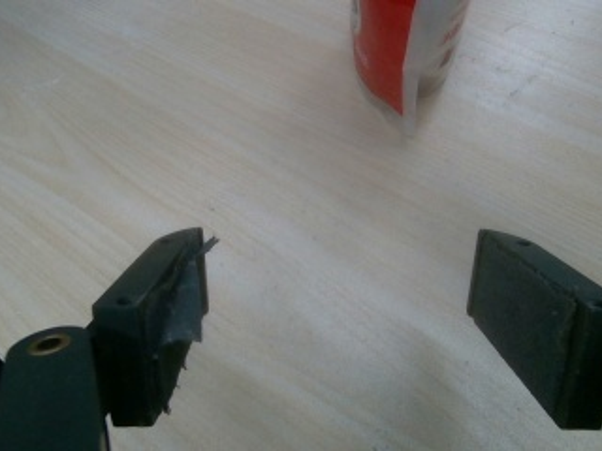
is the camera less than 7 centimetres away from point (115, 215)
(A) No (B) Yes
A
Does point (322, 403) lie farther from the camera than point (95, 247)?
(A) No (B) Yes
A
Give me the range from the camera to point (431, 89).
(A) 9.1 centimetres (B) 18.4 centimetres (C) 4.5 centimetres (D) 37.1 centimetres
B
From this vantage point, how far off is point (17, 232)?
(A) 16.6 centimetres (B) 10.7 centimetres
A
